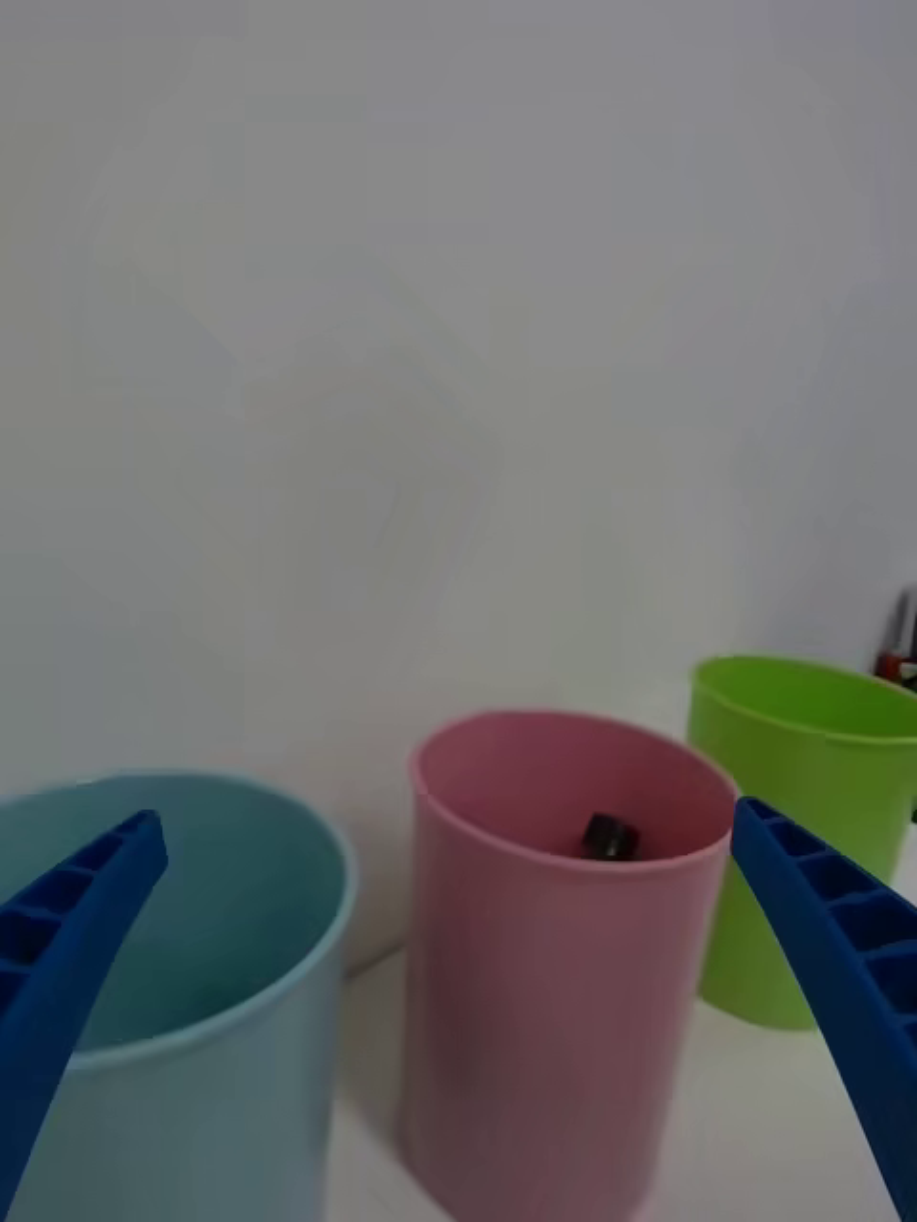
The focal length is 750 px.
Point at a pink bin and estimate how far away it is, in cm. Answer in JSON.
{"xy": [553, 993], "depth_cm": 32.4}
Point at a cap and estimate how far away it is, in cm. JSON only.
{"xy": [610, 835], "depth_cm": 44.2}
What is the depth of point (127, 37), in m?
0.297
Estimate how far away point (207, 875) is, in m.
0.349
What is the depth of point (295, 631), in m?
0.421
